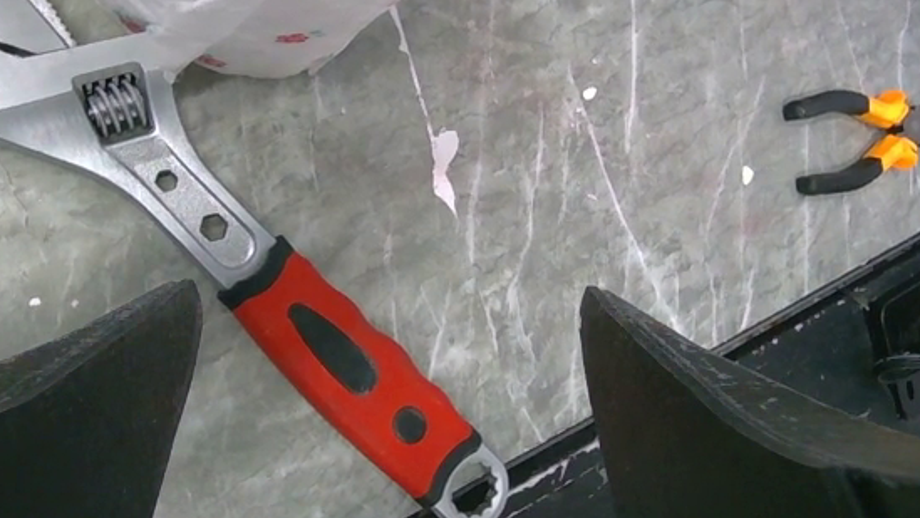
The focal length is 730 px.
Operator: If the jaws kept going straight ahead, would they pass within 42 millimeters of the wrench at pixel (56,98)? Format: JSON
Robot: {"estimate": false}
